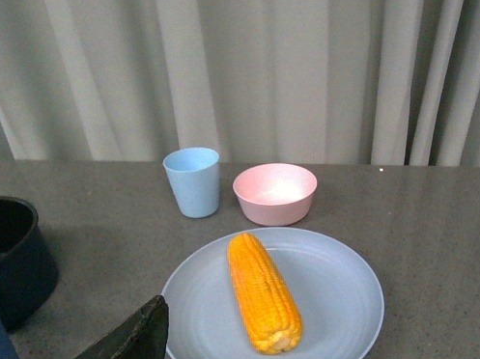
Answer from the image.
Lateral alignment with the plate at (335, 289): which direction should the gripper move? Right
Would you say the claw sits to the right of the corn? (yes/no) Yes
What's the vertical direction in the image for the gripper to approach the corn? Down
